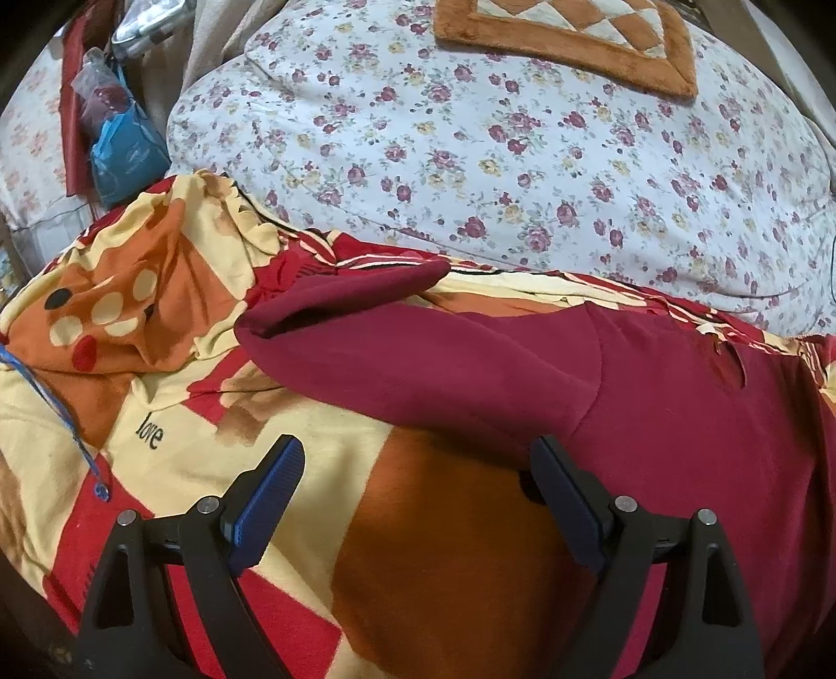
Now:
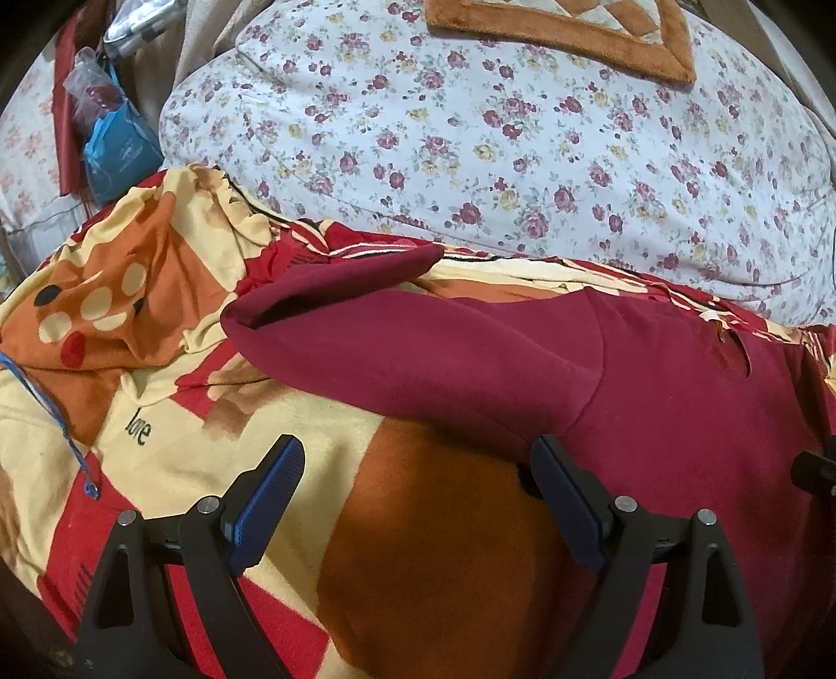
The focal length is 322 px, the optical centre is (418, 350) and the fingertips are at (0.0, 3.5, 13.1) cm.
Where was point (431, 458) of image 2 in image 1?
[438, 465]
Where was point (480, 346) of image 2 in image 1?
[486, 360]
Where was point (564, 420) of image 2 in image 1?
[565, 429]
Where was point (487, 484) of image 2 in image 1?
[491, 490]
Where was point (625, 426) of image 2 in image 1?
[622, 435]
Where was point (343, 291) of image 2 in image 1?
[354, 303]
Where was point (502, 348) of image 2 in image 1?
[507, 362]
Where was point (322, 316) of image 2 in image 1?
[334, 328]
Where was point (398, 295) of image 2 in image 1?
[406, 309]
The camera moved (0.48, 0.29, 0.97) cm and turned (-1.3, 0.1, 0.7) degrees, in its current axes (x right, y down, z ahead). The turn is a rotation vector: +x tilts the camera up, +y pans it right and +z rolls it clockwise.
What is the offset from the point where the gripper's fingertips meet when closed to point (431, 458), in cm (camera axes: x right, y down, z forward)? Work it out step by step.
In image 1: (438, 465)
Lens distortion: small
Without the rotation = (438, 465) rotated by (1.3, -0.1, -0.7) degrees = (439, 457)
Parallax in x = 439 - 431 = 8 px, too small to triangulate
Estimated depth ≈ 15.2 cm
Right of the camera ≈ 0.6 cm
Down from the camera ≈ 5.3 cm
Offset = (right, down, depth) - fingertips = (0.6, 5.3, 15.2) - (0.0, 3.5, 13.1) = (0.6, 1.8, 2.1) cm
Would the fingertips close on that exact spot? no
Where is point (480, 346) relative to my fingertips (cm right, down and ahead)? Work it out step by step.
In image 1: (486, 360)
Lens distortion: small
Without the rotation = (486, 360) rotated by (1.3, -0.1, -0.7) degrees = (485, 352)
Parallax in y = 352 - 346 = 6 px, too small to triangulate
Estimated depth ≈ 17.3 cm
Right of the camera = (x - centre x) * depth / focal length = (480 - 418) * 17.3 / 322 = 3.3 cm
Down from the camera = (y - centre y) * depth / focal length = (346 - 350) * 17.3 / 322 = -0.2 cm
Offset = (right, down, depth) - fingertips = (3.3, -0.2, 17.3) - (0.0, 3.5, 13.1) = (3.3, -3.7, 4.2) cm
Would the fingertips close on that exact spot? no
